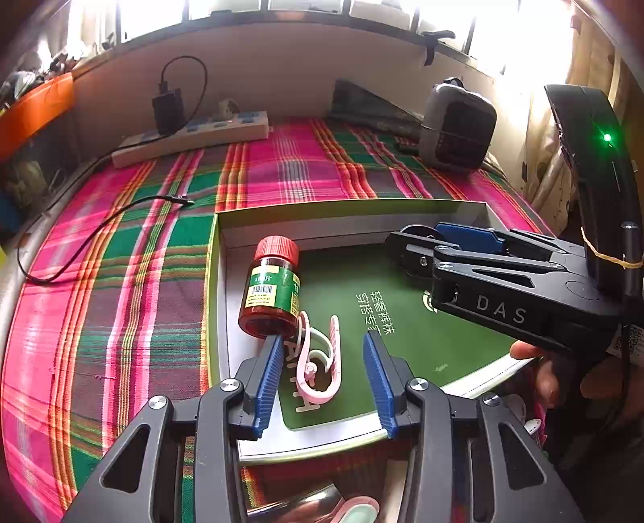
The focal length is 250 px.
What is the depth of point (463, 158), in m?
0.29
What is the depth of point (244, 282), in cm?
16.1
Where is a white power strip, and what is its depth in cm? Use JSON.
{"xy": [200, 133], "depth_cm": 27.9}
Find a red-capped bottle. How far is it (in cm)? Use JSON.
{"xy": [269, 309], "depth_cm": 11.6}
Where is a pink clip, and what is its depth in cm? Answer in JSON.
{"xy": [305, 367], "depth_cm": 11.1}
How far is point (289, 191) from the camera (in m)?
0.23
